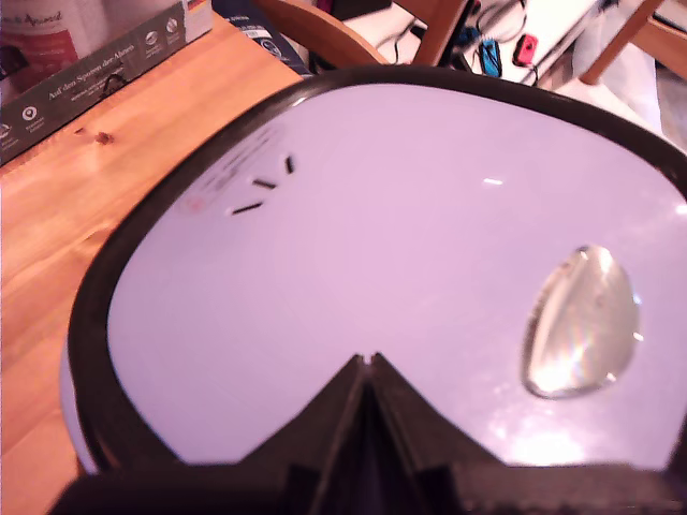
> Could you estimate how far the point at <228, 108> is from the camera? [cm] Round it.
The point at <228, 108> sits about 51 cm away.
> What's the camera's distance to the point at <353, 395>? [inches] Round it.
Somewhere near 4 in.
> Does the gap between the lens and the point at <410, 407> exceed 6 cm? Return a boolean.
True
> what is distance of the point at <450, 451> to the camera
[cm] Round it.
Close to 8 cm.
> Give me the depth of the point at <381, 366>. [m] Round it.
Its depth is about 0.12 m.
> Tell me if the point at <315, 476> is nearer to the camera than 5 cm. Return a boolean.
False
